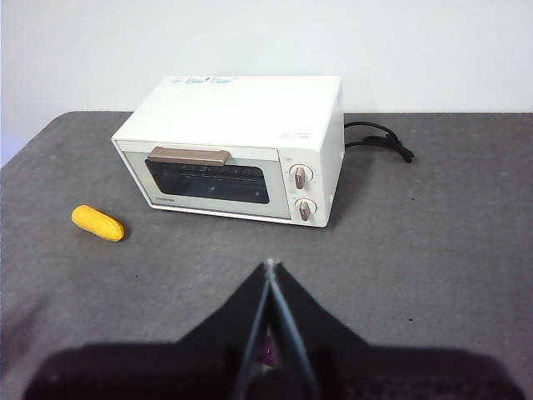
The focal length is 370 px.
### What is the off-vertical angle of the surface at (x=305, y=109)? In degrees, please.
89°

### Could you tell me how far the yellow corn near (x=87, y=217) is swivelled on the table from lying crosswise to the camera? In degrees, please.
27°

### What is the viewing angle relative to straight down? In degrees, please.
45°

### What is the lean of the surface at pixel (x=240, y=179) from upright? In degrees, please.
2°

